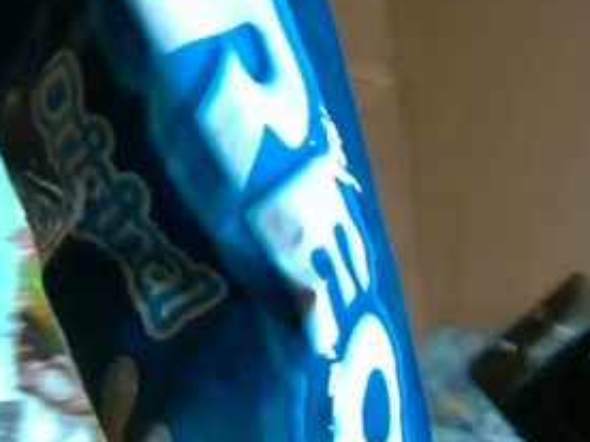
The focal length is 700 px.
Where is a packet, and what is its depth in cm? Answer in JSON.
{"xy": [165, 97], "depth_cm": 7.2}
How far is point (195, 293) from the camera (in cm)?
7.1
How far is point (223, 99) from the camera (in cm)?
7.2
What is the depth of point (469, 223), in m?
1.010
